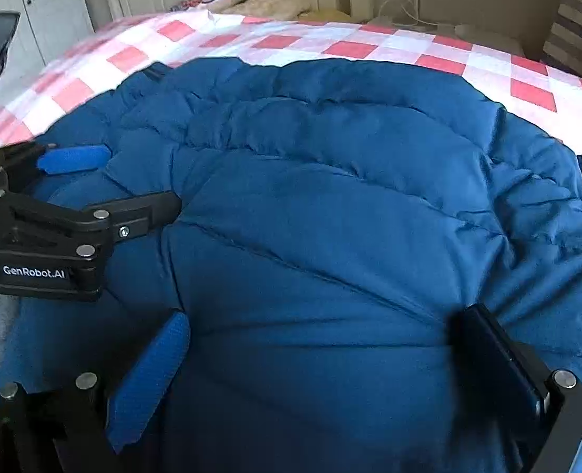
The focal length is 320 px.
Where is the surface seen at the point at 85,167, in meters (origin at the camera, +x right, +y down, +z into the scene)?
(-0.149, -0.047, 0.195)

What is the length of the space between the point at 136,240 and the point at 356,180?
10.0 cm

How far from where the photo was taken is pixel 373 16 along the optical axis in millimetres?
932

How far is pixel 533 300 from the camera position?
89 mm

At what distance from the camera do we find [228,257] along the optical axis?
0.398ft

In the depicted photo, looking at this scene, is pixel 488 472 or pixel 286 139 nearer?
pixel 488 472

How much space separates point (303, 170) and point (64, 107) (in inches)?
16.78

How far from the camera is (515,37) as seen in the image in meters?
0.730

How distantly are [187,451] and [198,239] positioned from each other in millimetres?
82

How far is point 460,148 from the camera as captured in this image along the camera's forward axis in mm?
125

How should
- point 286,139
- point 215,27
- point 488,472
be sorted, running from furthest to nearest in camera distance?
point 215,27
point 286,139
point 488,472

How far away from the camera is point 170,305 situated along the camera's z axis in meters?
0.117

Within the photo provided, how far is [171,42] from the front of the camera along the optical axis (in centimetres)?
47.1

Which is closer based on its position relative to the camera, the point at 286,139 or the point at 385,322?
the point at 385,322

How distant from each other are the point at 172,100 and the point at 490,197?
21.5 cm

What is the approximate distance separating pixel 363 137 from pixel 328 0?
45.29 inches

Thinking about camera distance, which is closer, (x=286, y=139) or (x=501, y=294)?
(x=501, y=294)

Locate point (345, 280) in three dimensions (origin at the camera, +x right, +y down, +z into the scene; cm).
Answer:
(1.8, 1.5, 10.5)

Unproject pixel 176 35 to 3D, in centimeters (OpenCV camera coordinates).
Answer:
(-21.7, -35.4, 47.9)

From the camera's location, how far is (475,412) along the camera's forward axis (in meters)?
0.077

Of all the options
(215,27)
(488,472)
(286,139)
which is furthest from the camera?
(215,27)

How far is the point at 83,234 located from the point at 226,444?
9.1 centimetres

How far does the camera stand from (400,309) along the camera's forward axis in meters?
0.099
